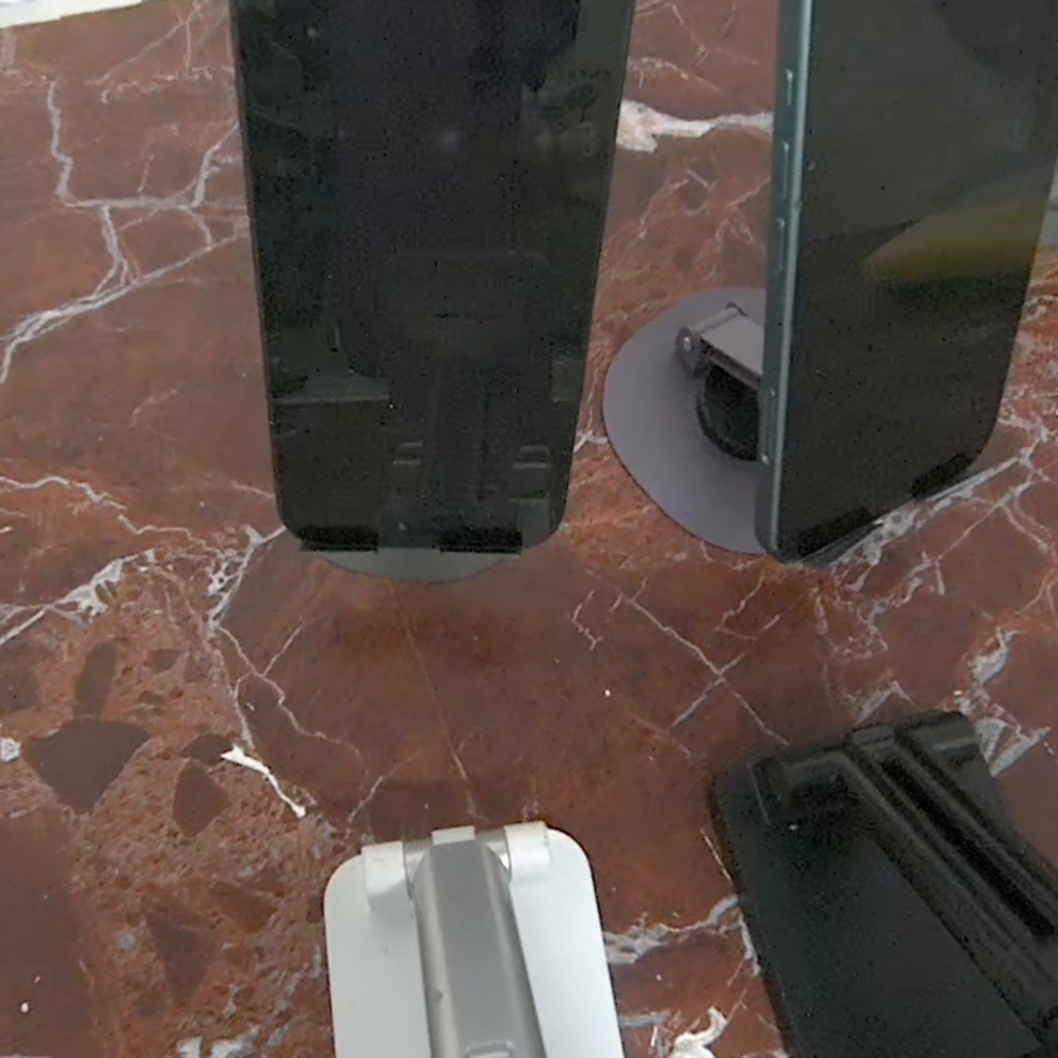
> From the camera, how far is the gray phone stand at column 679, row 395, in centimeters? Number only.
30.5
